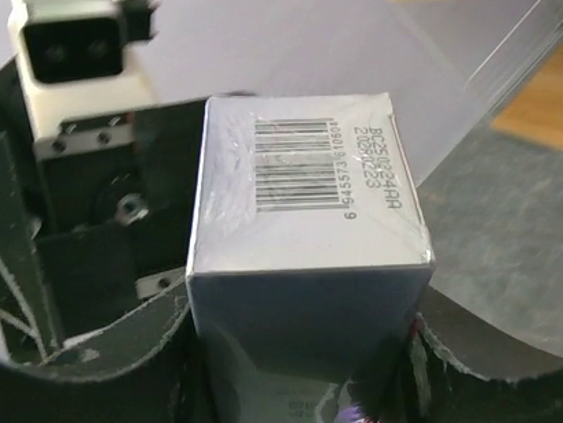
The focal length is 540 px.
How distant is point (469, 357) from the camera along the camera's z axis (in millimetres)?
71

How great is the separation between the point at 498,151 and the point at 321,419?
658 mm

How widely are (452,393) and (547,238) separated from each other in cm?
55.5

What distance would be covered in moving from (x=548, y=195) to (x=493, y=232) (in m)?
0.074

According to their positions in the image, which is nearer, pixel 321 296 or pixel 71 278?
pixel 321 296

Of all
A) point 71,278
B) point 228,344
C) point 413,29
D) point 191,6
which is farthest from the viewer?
point 413,29

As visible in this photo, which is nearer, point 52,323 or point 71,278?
point 52,323

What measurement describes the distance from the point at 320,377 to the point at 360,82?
2.366 feet

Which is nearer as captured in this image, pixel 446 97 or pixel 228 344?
pixel 228 344

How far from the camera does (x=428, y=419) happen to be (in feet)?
0.241

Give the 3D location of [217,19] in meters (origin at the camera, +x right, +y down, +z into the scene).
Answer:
(-0.085, -0.257, 0.707)

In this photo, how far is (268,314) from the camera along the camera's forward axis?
8.2 centimetres

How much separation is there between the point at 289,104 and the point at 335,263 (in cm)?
3.9

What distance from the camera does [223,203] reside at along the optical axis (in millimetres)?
85

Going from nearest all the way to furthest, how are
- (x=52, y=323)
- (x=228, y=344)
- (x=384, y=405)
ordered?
(x=228, y=344) < (x=384, y=405) < (x=52, y=323)

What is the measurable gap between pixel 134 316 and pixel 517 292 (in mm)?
525

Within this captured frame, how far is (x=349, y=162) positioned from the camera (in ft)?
0.300

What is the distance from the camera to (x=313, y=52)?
74.7cm

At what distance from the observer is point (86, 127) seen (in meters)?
0.258

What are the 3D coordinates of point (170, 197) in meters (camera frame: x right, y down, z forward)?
(-0.056, -0.007, 0.272)

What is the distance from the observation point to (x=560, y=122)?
0.614 meters

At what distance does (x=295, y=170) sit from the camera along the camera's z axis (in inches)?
3.55

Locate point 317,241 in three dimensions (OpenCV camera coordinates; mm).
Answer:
(5, 4, 79)
